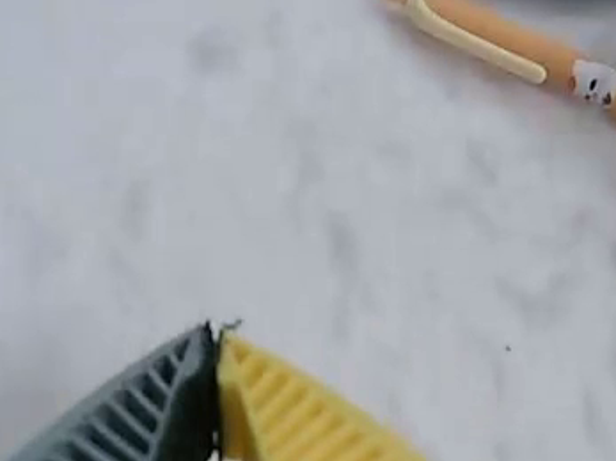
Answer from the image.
Tell me the distance from the viewpoint to pixel (288,149). I need it in inches. 9.5 inches.
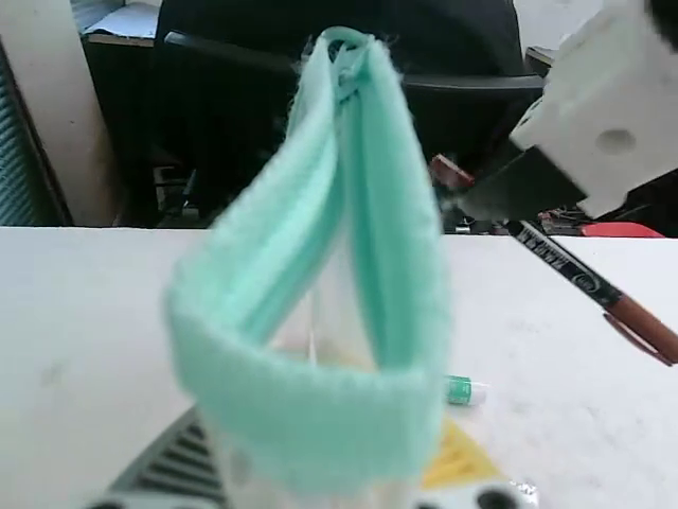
Tell me the distance from the viewpoint to pixel (114,326). I need it in inches. 16.0 inches.
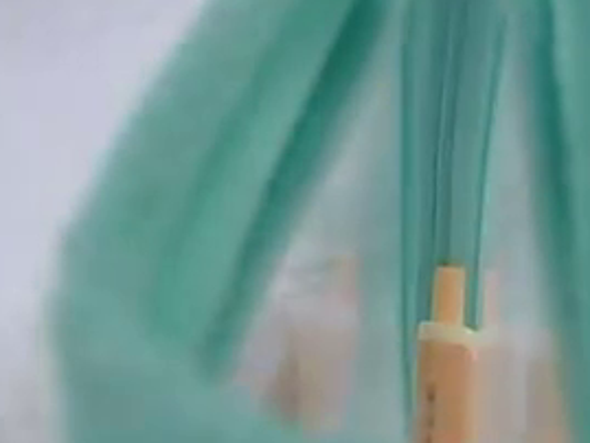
Tell me the distance from the viewpoint to pixel (5,64). I need it in inches. 16.7 inches.
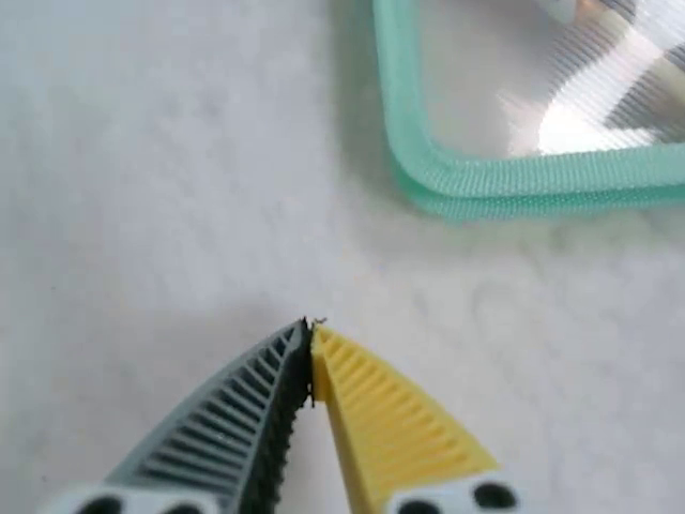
Tell me the distance from the viewpoint to pixel (554,86). I need it in inches. 6.7 inches.
